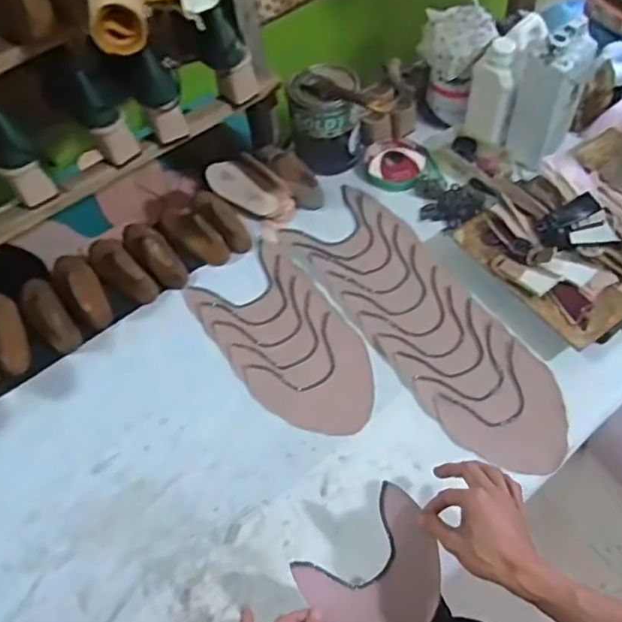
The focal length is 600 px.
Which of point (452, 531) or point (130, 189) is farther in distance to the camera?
point (130, 189)

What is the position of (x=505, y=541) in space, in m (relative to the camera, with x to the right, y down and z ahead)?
(0.187, 0.222, 0.531)

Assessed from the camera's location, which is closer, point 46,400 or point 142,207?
point 46,400

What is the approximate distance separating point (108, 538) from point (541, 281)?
657mm

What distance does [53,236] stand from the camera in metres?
1.203

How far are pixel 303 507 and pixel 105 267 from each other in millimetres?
472

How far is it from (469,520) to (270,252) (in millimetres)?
542

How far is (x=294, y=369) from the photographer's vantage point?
84.6 centimetres

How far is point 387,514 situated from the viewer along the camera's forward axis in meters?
0.639

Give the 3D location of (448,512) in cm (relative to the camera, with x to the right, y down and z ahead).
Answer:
(15.0, 22.0, 61.5)

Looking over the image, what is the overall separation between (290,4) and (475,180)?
70.0 cm

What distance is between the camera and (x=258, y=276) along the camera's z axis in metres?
0.941

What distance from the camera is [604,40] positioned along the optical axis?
1.400m

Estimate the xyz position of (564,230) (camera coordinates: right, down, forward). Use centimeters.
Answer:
(36.7, -11.3, 84.9)

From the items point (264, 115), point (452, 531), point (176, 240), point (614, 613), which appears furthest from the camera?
point (264, 115)

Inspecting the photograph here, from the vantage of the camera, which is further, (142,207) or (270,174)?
(142,207)

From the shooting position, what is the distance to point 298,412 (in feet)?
2.671

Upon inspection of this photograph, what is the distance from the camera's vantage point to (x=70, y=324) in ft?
2.941

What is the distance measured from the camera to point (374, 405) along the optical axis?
2.669 feet

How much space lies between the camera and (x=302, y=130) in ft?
3.243

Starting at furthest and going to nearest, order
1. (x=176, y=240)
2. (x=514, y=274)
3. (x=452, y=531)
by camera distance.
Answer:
(x=176, y=240) > (x=514, y=274) > (x=452, y=531)

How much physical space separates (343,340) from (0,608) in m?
0.535

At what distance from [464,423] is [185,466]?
0.373 metres
